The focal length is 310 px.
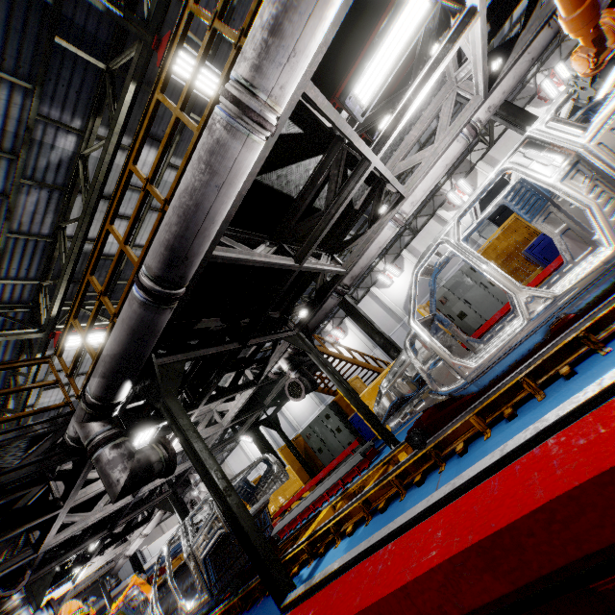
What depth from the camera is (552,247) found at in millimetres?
8305

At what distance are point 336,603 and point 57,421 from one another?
5751 mm

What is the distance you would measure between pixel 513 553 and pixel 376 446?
10.1m

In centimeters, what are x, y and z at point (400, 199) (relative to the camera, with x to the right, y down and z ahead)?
(190, -221, 629)

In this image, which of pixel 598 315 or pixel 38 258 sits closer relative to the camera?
pixel 598 315

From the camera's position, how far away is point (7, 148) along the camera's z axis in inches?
242

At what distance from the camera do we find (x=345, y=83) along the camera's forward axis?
12.6ft

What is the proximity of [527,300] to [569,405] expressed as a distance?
1.69 metres

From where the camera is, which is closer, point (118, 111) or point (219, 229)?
point (219, 229)

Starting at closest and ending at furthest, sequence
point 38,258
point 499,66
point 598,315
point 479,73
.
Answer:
point 598,315, point 479,73, point 499,66, point 38,258

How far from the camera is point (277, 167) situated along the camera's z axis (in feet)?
14.5

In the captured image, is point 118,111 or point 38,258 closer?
point 118,111

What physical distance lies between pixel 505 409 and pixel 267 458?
5.09 meters

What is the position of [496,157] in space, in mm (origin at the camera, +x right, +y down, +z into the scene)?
(13490, -10744, 21969)

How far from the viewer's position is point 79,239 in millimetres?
7164

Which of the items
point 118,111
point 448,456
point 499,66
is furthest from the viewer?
point 118,111

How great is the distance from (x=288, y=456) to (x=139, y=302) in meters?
11.4

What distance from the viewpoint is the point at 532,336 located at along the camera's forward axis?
299 cm

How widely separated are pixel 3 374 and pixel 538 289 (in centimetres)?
1385

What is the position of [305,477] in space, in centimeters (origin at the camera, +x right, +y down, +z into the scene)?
(-10, 691, 1253)

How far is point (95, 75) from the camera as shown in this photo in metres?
6.26

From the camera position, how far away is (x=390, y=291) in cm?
2634

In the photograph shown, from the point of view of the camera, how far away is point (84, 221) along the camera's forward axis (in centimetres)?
695
